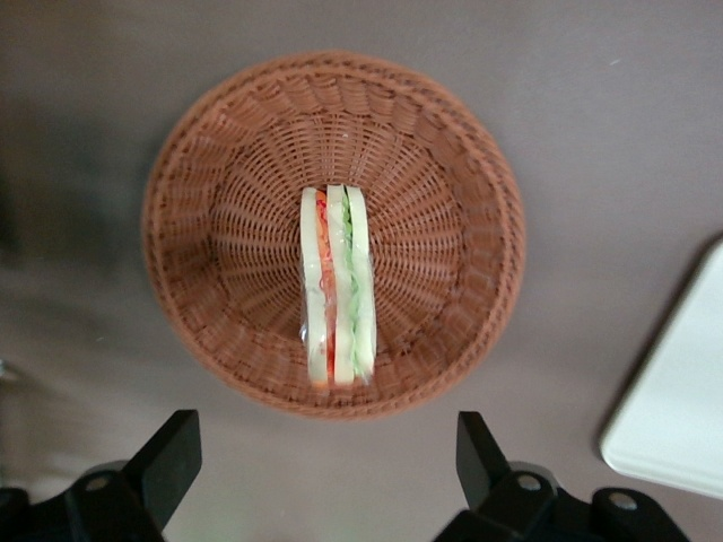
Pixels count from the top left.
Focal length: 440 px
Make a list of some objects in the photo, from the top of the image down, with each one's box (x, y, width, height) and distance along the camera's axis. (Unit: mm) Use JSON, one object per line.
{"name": "brown wicker basket", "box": [143, 51, 381, 368], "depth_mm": 375}
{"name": "wrapped sandwich", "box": [300, 185, 76, 202], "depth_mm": 295}
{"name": "white plastic tray", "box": [601, 242, 122, 256], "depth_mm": 433}

